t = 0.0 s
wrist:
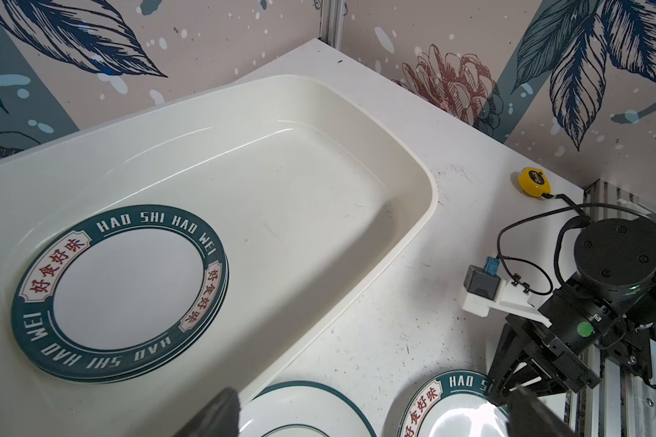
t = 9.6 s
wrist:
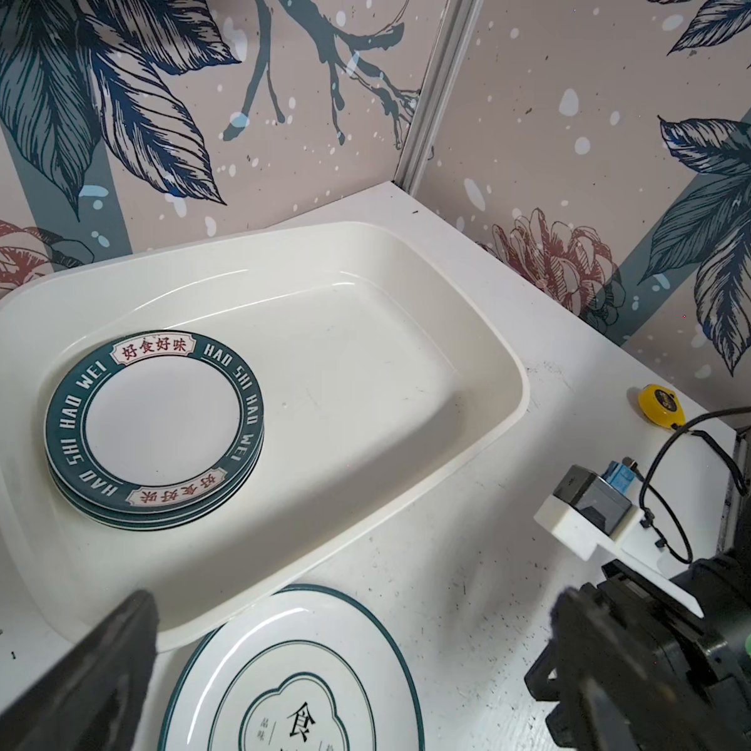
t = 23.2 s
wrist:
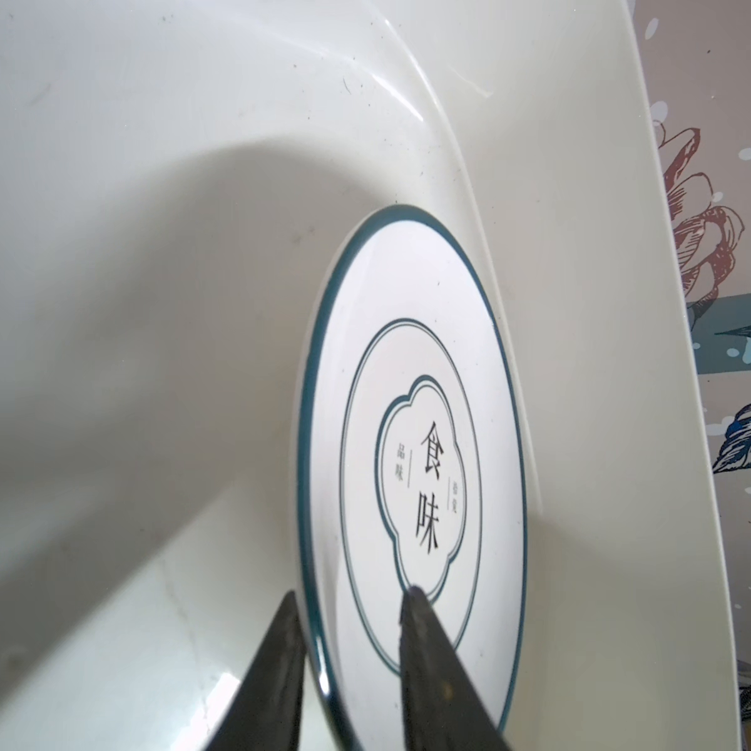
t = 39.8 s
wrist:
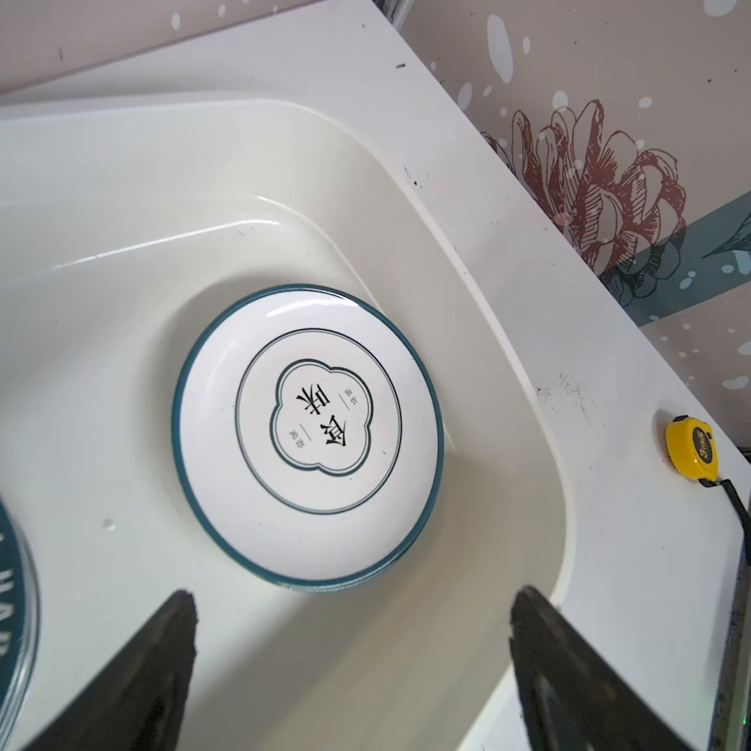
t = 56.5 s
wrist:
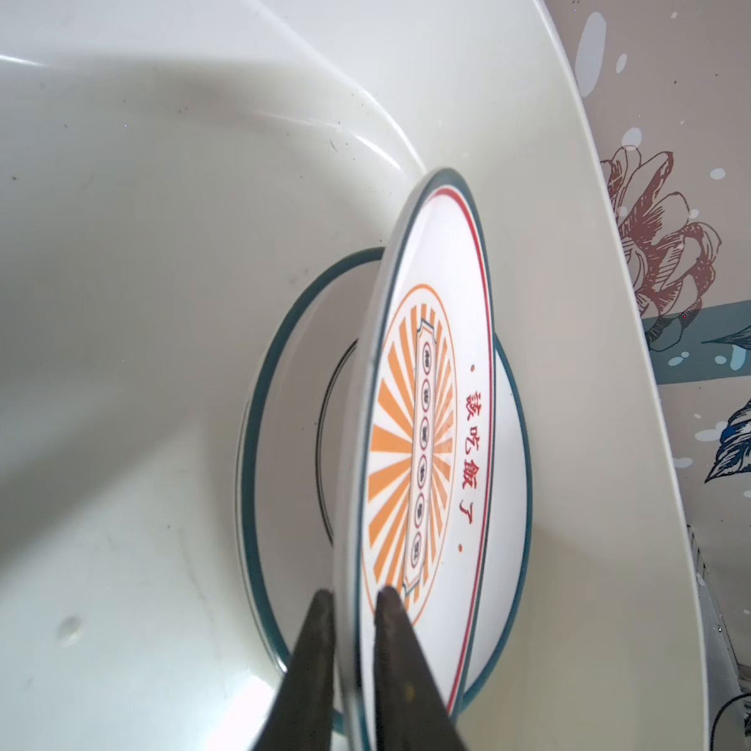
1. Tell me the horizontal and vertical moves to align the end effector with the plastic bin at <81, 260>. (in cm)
7.5 left / 5.9 up
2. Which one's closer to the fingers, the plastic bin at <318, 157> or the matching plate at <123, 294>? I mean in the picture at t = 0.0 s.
matching plate
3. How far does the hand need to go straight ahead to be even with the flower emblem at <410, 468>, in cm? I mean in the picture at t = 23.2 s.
5.9
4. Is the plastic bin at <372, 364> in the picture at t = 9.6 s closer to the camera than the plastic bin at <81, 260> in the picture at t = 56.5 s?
No.
